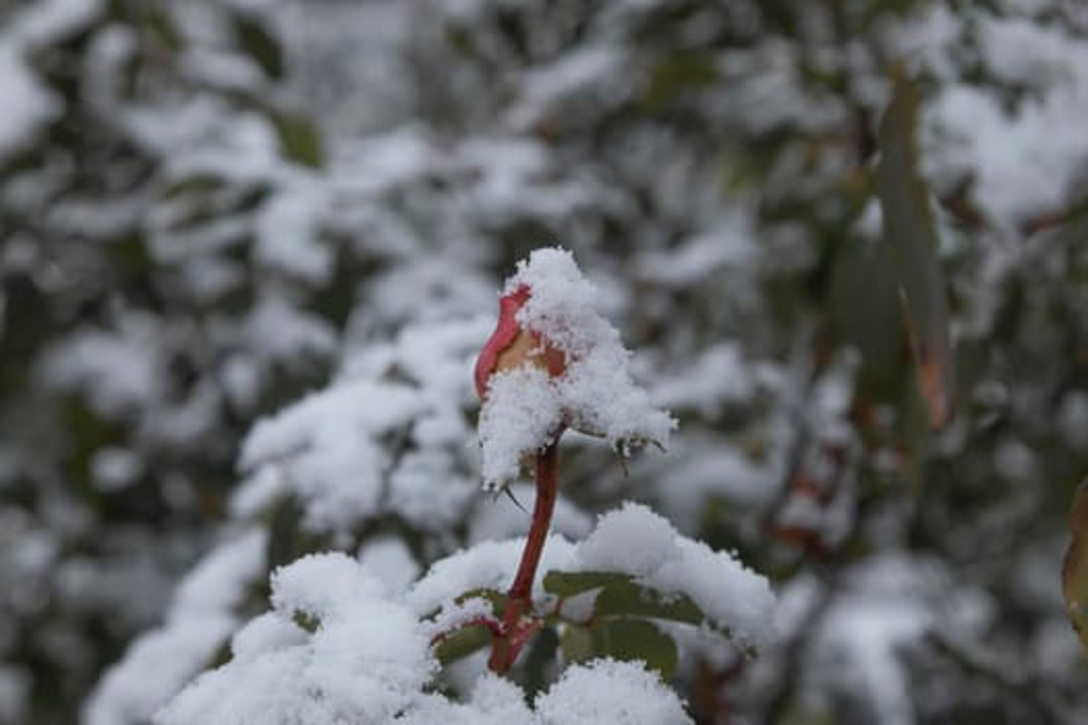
Query: Under 20cm from the camera, the rose stem at x=529, y=558?
Result: no
Query: Find the real distance, not the image one, between the rose stem at x=529, y=558 and the green leaf at x=914, y=251.
Result: Around 13.8cm.
Query: Pick the farther one: the green leaf at x=914, y=251 or the spot at x=529, y=404.
Result: The green leaf at x=914, y=251 lies farther out.
Query: Would you say the spot at x=579, y=359 lies more than 70cm from where the camera is?
Result: no
